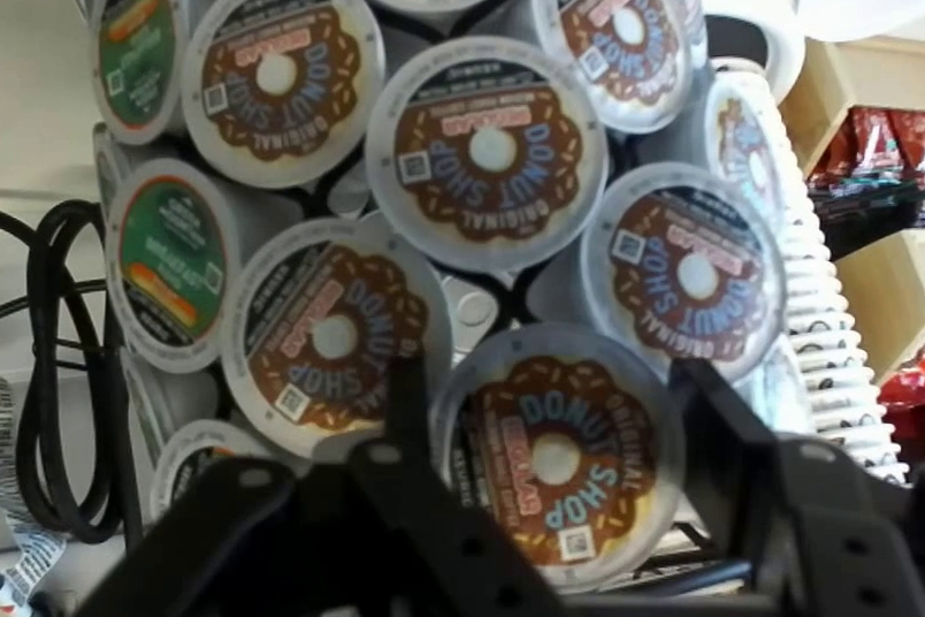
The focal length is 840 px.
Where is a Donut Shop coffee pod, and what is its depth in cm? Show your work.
Position in the image: (555, 419)
Edge pixels: (470, 355), (663, 534)
Size in pixels = sqrt((663 - 470)**2 + (534 - 355)**2) = 263 px
Physical size ~ 4.7 cm
Depth = focal length * physical size / size in pixels = 840 * 4.7 / 263 = 15.0 cm
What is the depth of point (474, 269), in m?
0.163
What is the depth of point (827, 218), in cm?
51.4
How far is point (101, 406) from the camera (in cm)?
42.5
